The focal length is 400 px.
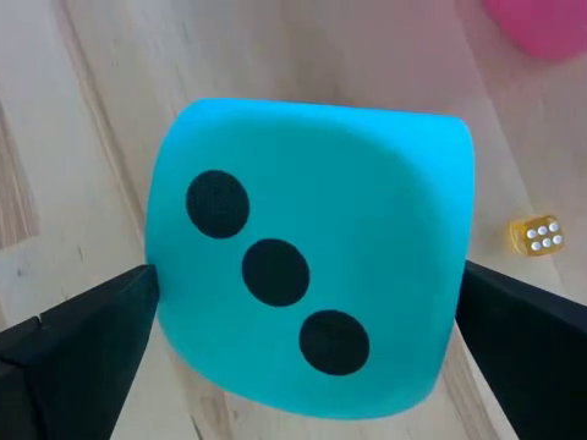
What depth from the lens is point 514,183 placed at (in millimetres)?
166

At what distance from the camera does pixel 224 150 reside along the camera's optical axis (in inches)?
3.69

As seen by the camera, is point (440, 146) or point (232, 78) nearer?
point (440, 146)

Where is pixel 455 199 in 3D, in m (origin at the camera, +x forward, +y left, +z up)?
(0.087, -0.035, 0.004)

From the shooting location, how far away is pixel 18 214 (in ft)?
0.67

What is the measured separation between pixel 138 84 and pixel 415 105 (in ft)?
0.42

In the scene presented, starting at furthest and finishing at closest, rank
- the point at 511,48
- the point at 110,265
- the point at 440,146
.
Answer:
the point at 110,265, the point at 511,48, the point at 440,146

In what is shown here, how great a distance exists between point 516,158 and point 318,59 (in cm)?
9.2

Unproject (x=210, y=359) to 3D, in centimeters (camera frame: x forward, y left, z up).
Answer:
(10.7, 2.2, -3.8)

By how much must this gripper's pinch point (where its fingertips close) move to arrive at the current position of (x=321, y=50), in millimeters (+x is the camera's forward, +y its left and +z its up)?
(65, -7, 92)

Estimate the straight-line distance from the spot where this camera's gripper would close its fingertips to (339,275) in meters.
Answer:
0.02

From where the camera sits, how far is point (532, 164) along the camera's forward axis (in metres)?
0.16

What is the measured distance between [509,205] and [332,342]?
11.1 centimetres

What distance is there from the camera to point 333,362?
0.10 metres

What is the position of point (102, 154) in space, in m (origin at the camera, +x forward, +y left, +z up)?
(0.194, 0.096, 0.033)

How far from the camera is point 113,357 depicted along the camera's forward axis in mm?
81

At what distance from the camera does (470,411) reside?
174 millimetres

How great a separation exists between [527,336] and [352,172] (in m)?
0.05

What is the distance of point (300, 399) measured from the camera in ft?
0.34

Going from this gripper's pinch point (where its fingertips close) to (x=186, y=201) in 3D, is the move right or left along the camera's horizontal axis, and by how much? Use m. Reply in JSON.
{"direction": "left", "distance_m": 0.032}

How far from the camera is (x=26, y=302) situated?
206mm

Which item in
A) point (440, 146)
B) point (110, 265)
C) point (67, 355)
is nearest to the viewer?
point (67, 355)

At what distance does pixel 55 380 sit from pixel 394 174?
7.4cm

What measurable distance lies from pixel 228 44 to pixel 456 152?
0.430ft

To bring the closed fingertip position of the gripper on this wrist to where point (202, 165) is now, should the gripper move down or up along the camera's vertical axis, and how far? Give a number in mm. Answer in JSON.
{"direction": "up", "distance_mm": 31}

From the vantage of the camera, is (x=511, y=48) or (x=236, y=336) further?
(x=511, y=48)

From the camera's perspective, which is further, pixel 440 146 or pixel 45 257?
pixel 45 257
